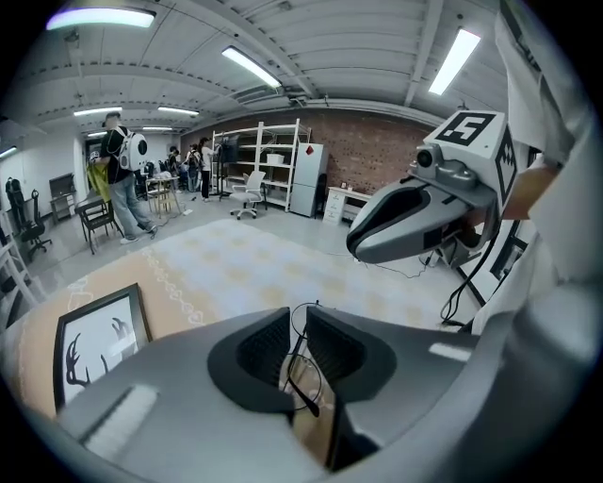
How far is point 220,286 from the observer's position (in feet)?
0.614

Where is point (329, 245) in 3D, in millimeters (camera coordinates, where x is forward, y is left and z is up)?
(2121, -510, -131)

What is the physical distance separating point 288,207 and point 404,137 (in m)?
2.931

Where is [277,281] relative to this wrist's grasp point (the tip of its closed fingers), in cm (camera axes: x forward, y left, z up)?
(10.6, 3.7, -1.7)

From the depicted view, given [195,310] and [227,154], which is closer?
[195,310]

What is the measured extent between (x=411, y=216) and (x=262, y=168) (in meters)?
4.160

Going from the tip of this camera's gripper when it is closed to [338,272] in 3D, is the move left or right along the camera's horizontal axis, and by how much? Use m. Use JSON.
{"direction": "right", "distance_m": 0.074}

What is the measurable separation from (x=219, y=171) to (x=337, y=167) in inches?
125.91

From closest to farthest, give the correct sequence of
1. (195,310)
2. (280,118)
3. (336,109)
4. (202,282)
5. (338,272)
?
(195,310) < (202,282) < (338,272) < (336,109) < (280,118)

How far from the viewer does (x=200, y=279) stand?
0.188 m

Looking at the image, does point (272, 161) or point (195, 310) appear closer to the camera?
point (195, 310)

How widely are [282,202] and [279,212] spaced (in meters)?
0.322

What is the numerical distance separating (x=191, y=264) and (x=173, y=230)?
2.321 m

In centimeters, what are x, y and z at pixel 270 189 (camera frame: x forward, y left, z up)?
(382.2, 70.4, 135.4)

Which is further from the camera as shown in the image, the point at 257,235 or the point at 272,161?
the point at 272,161

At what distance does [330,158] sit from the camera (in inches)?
115.58

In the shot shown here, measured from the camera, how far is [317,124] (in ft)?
9.080

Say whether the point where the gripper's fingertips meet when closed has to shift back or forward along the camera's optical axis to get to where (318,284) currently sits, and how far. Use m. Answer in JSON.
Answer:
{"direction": "forward", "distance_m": 0.114}

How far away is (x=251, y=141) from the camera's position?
3.539 metres

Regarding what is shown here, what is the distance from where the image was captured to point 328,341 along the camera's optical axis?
7.5 cm

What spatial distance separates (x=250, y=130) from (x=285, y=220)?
248.6 cm

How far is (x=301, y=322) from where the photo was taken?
0.160 metres

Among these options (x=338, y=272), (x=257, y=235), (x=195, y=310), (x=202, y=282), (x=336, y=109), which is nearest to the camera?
(x=195, y=310)

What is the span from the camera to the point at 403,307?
0.190 metres

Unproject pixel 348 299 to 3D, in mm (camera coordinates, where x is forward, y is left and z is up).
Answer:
(200, -81, -97)

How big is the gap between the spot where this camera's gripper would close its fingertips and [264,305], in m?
0.089

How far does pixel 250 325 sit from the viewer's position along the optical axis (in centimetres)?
7.0
